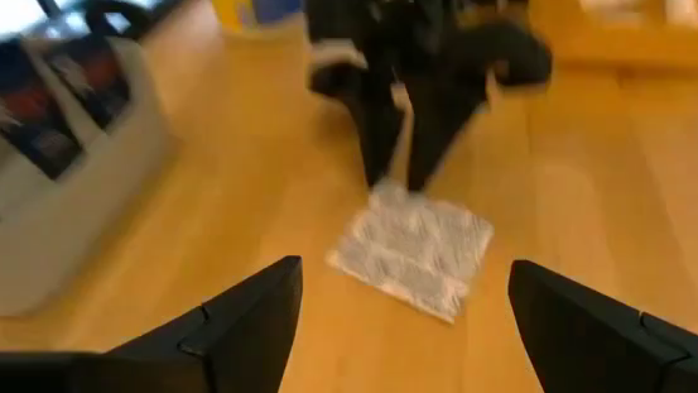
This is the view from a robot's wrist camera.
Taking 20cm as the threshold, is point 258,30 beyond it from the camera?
Yes.
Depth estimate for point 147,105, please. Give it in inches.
Somewhere near 12.2in.
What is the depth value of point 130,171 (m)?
Looks like 0.307m.
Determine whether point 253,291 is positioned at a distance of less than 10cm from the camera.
Yes.
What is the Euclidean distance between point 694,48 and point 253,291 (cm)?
I get 48.5cm.
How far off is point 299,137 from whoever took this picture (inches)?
The depth is 14.3in.
